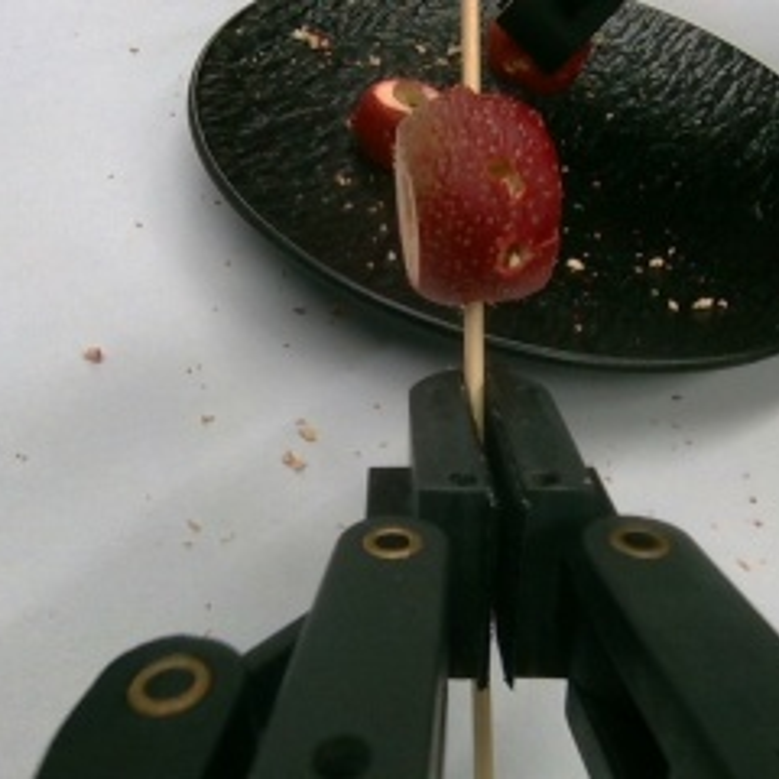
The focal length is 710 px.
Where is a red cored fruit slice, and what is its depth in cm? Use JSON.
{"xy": [478, 173], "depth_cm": 7.5}
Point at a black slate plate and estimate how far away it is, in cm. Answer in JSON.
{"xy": [722, 206], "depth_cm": 21.5}
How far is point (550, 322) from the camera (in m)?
0.162
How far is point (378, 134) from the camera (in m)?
0.199
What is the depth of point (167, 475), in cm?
14.5
